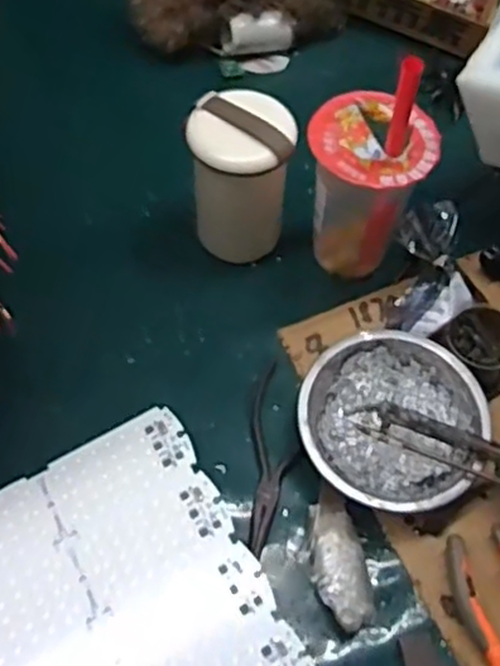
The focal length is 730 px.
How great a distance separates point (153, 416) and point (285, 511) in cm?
11.2

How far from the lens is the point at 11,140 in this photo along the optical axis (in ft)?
2.936

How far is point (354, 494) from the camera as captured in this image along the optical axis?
470 mm

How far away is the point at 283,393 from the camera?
547 millimetres

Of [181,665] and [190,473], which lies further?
[190,473]

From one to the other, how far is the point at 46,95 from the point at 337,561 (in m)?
0.669

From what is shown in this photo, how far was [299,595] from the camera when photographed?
1.580ft

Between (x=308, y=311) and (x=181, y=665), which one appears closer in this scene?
(x=181, y=665)

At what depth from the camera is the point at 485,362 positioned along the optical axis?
526mm

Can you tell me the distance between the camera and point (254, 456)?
0.519 metres

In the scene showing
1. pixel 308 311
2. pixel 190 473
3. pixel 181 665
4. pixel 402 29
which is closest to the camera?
pixel 181 665

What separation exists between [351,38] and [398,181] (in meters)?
0.346

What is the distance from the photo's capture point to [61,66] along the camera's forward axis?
0.870 m

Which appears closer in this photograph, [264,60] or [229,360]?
[229,360]

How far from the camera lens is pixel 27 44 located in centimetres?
85.9

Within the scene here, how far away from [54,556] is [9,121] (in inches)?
24.11

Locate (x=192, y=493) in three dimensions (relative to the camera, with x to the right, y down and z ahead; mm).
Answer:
(-35, 98, 463)

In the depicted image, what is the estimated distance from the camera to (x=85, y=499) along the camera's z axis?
0.464 m

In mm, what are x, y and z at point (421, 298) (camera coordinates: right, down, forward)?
(132, -27, 557)

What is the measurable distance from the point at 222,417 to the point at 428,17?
1.520 feet

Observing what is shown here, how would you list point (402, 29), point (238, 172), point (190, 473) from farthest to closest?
point (402, 29) → point (238, 172) → point (190, 473)

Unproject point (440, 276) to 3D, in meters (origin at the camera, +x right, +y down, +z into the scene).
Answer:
(0.146, -0.044, 0.552)

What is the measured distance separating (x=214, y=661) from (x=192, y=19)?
1.766 feet
